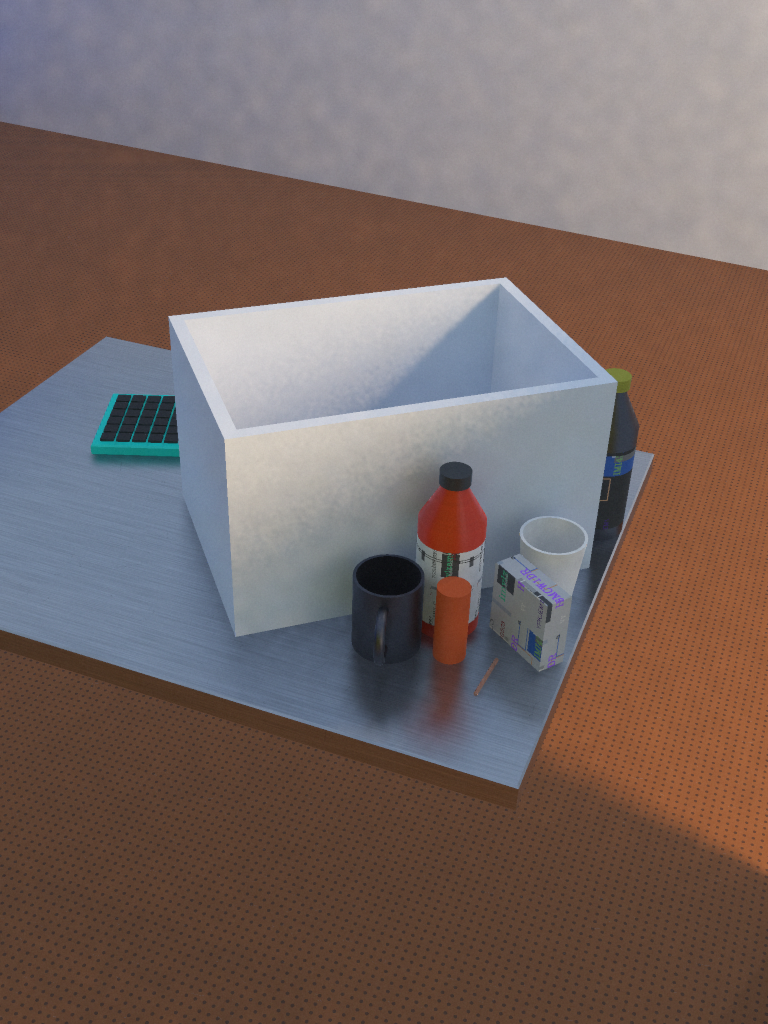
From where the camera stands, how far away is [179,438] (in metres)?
1.290

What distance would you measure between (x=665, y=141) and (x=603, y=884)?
8.668ft

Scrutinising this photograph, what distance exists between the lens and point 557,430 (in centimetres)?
113.3

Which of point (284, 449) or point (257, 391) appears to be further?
point (257, 391)

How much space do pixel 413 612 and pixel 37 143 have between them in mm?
4088

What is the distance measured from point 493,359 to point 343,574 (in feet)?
1.196

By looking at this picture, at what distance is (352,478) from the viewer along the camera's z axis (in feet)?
3.555

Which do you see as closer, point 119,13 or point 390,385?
point 390,385

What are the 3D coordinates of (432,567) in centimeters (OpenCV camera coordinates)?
(4.5, 5.2, 110.2)

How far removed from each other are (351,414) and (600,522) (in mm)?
355

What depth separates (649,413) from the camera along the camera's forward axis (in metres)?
2.951

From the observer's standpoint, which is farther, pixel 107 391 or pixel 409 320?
pixel 107 391

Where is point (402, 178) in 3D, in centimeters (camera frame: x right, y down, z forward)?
(6.5, -117.2, 416.2)

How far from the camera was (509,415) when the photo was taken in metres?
1.104

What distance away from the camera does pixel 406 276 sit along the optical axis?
3.628m

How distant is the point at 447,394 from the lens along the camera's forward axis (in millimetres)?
1370

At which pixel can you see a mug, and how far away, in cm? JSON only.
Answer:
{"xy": [383, 616], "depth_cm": 106.1}

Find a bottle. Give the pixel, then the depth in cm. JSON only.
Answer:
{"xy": [451, 540], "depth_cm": 107.9}

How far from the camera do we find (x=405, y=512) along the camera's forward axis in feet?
3.693
